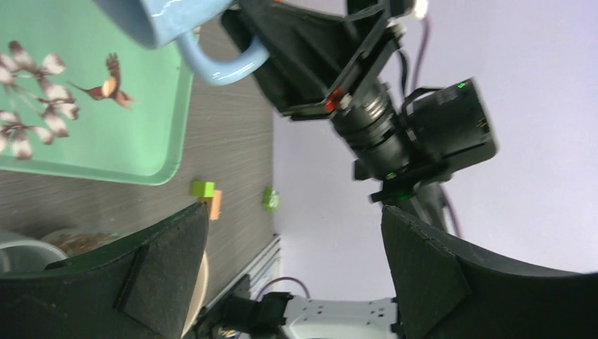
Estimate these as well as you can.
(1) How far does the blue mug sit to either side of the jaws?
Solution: left 0.069 m
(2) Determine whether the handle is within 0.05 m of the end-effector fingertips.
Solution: nope
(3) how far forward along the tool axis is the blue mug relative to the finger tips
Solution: about 0.075 m
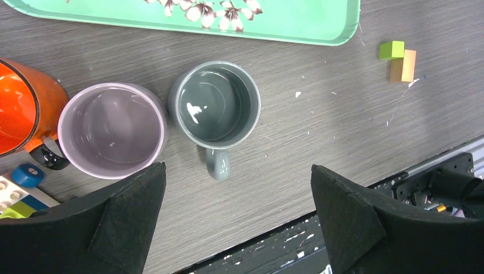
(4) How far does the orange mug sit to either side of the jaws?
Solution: left 0.241 m
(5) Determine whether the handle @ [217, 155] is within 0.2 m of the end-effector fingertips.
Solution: yep
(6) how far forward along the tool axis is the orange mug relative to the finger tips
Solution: about 0.118 m
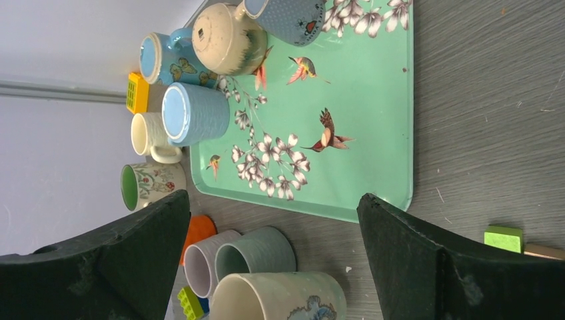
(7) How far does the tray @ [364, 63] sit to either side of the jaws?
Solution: right 0.103 m
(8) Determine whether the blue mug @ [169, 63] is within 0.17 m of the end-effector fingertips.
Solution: nope
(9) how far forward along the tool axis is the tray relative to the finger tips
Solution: about 0.222 m
